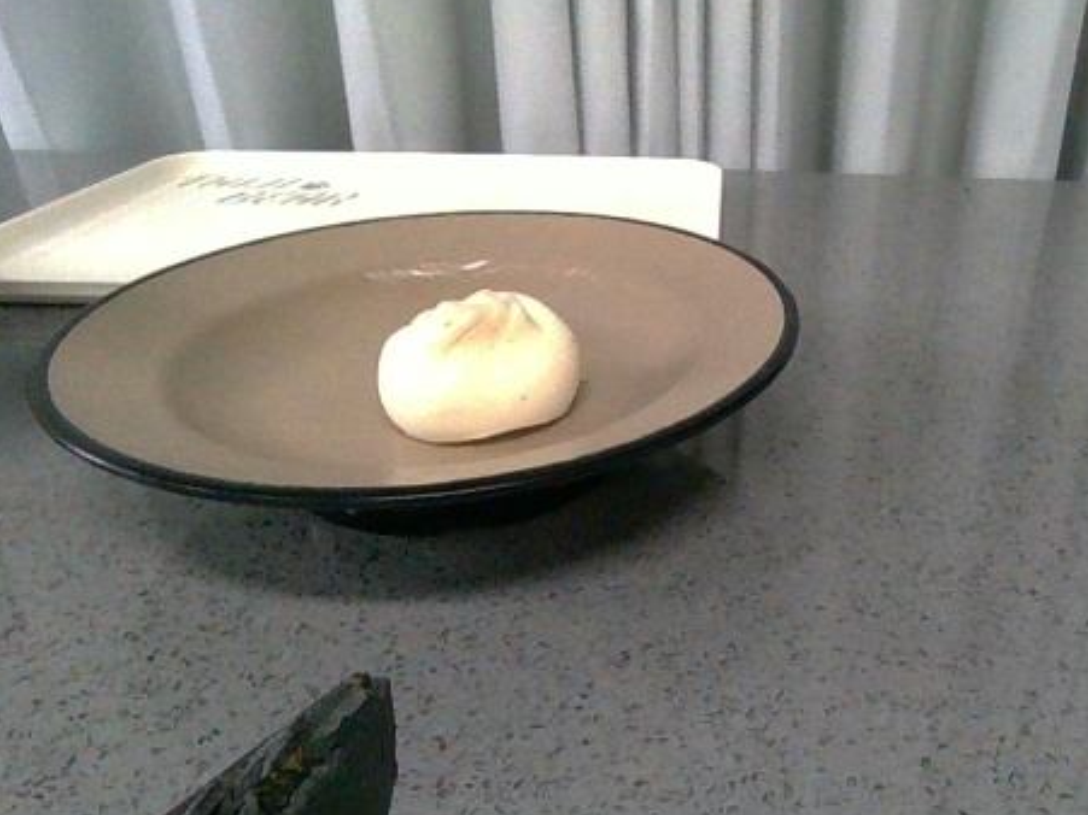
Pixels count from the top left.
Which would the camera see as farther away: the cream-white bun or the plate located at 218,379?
the plate
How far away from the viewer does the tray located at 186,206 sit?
582 mm
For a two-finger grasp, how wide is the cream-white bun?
40 mm
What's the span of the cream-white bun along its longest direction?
60 mm
